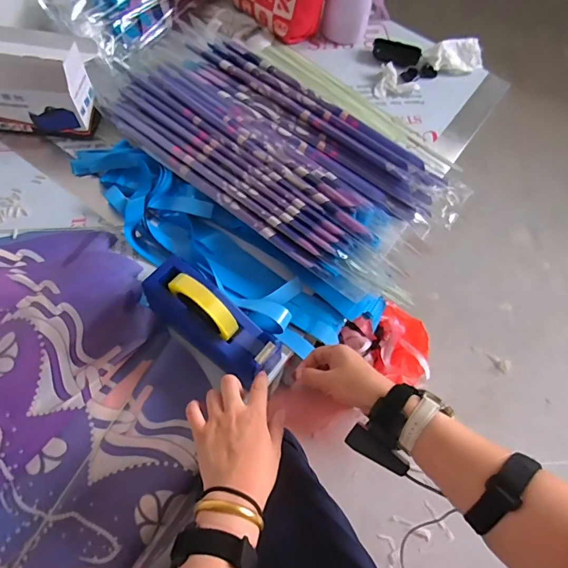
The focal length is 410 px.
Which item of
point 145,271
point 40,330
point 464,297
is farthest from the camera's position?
point 464,297

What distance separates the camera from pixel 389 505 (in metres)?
0.961

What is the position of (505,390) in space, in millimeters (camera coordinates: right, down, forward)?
(595, 287, 1103)

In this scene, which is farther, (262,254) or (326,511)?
(262,254)

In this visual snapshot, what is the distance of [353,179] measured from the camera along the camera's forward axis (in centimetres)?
73.9

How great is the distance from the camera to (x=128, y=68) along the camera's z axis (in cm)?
81.3

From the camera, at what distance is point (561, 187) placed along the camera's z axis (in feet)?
4.975

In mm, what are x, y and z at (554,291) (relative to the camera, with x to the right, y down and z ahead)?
(853, 22, 1296)

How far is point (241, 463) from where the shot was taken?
40.6 centimetres

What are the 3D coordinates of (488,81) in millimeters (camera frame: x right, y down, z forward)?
(488, -483, 982)

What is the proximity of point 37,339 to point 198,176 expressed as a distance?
35.2 centimetres

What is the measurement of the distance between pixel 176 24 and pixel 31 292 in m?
0.643

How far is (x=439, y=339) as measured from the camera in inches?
44.20

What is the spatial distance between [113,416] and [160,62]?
67.3cm

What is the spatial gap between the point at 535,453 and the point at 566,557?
0.854m

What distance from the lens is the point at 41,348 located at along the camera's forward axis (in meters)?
0.574

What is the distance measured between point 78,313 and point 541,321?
1.258 metres

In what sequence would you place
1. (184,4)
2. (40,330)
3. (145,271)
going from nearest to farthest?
(40,330)
(145,271)
(184,4)

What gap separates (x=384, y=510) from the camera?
95.6 centimetres

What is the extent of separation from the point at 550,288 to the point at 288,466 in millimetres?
1189

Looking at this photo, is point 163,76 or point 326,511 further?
point 163,76

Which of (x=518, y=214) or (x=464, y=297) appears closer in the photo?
(x=464, y=297)

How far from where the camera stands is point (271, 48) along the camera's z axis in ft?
3.122
